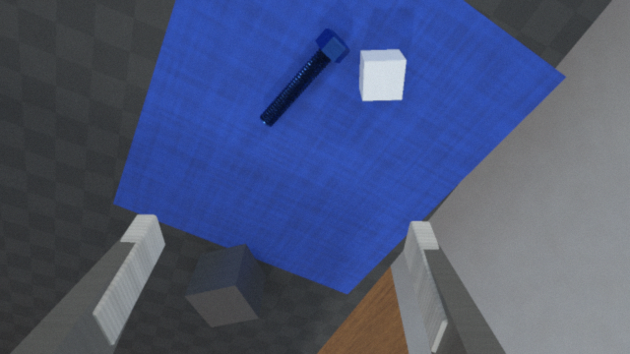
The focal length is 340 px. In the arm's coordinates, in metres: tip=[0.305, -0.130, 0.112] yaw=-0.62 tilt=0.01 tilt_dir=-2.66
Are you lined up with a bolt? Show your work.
Bolt: at (306, 75)
Where the gripper would land: (302, 86)
Error right in the picture: about 0.003 m
Error up in the picture: about 0.012 m
Picture right, in the arm's axes = (cos(yaw), sin(yaw)) = (cos(-0.62), sin(-0.62)) = (0.814, -0.581)
Picture up, in the arm's axes = (-sin(yaw), cos(yaw)) = (0.581, 0.814)
Move = error right * picture right + error up * picture up = 0.003 * (0.814, -0.581) + 0.012 * (0.581, 0.814) = (0.009, 0.008) m
Target = tip + move = (0.305, -0.130) + (0.009, 0.008) = (0.314, -0.122) m
Distance to move = sqrt(0.009^2 + 0.008^2) = 0.012 m
Lined up (within 0.02 m)? 0.012 < 0.02, so yes
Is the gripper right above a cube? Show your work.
Cube: at (382, 75)
Where the gripper would land: (302, 86)
Error right in the picture: about 0.051 m
Error up in the picture: about 0.018 m
Picture right, in the arm's axes = (cos(yaw), sin(yaw)) = (cos(-0.62), sin(-0.62)) = (0.814, -0.581)
Picture up, in the arm's axes = (-sin(yaw), cos(yaw)) = (0.581, 0.814)
Move = error right * picture right + error up * picture up = 0.051 * (0.814, -0.581) + 0.018 * (0.581, 0.814) = (0.052, -0.015) m
Target = tip + move = (0.305, -0.130) + (0.052, -0.015) = (0.357, -0.145) m
Distance to move = sqrt(0.052^2 + (-0.015)^2) = 0.054 m
Lined up (within 0.02 m)? 0.054 >= 0.02, so no
